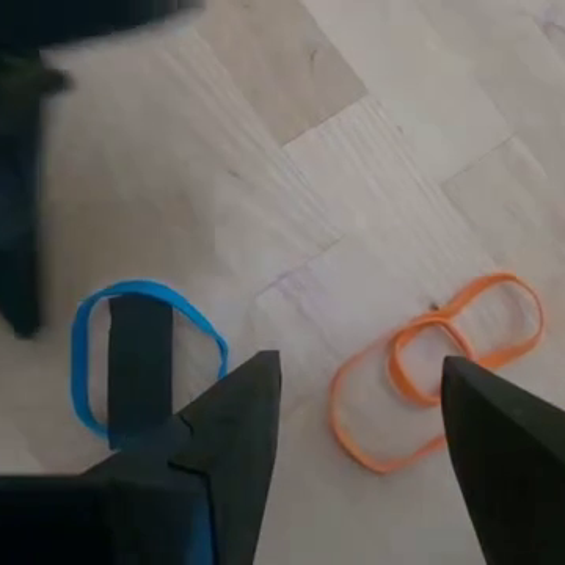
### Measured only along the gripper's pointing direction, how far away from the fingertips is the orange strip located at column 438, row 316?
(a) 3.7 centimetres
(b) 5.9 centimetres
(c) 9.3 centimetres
(c)

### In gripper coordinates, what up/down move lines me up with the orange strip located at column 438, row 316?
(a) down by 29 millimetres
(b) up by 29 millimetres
(a)

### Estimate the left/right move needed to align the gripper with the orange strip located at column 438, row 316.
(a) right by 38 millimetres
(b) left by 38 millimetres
(a)

